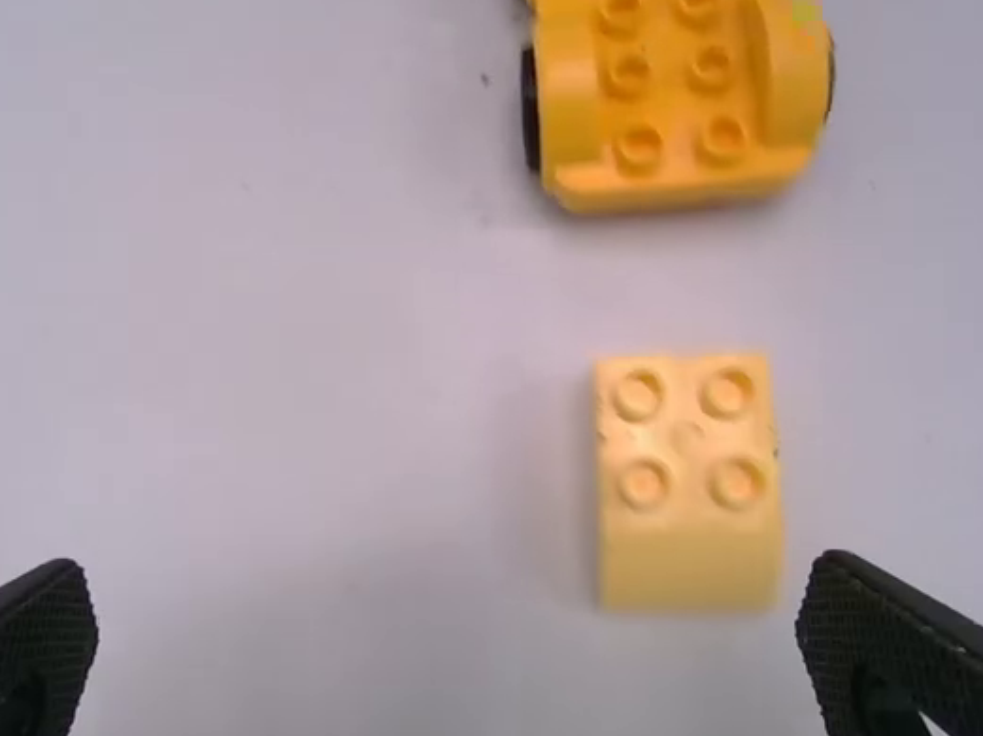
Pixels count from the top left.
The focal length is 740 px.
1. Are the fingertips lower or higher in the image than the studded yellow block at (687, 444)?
lower
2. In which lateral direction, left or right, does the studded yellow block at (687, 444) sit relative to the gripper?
right
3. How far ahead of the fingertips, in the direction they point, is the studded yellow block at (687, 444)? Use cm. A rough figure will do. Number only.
4
